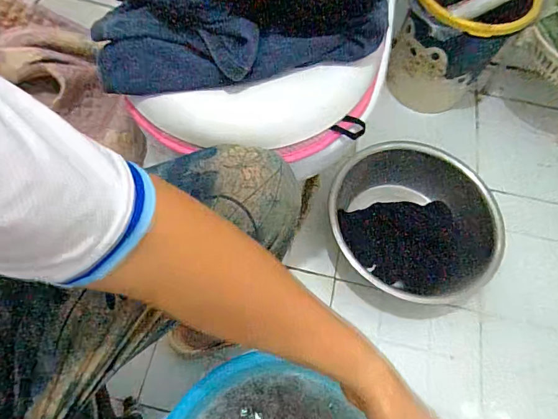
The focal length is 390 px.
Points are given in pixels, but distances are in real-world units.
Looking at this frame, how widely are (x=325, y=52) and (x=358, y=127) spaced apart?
0.10 m

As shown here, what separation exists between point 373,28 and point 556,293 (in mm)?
733

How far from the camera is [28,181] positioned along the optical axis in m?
0.18

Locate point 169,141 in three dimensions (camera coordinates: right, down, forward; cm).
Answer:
(-11.9, -7.4, 42.9)

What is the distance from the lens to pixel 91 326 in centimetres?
34.5

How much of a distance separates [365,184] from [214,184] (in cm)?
58.0

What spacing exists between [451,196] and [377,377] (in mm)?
614

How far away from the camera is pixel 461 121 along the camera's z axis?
1016mm

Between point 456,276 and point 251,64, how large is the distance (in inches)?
23.50

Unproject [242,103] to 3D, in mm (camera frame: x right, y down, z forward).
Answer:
(-39, -114, 424)

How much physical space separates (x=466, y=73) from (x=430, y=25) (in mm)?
155

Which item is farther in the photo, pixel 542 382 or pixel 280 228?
pixel 542 382

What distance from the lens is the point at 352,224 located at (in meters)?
0.81

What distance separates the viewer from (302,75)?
42.3cm

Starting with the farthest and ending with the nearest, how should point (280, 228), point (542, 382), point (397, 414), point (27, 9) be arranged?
1. point (27, 9)
2. point (542, 382)
3. point (280, 228)
4. point (397, 414)

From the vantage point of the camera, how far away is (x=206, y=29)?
40.1 cm

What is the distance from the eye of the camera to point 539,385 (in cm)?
74.3

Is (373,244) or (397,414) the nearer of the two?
(397,414)

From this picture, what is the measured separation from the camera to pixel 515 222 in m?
0.90

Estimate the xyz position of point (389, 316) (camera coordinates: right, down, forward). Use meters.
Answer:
(0.219, 0.210, 0.778)

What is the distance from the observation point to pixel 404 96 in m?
0.99

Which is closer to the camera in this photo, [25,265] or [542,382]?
[25,265]

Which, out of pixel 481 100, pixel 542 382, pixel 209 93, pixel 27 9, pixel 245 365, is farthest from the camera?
pixel 481 100
